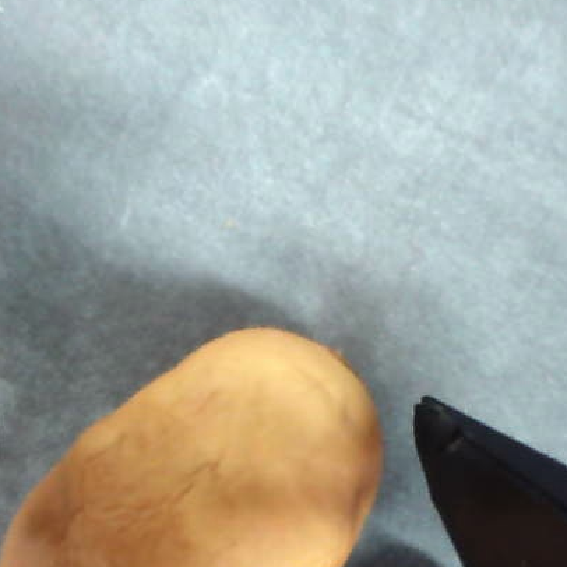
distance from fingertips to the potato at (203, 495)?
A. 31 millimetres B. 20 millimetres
B
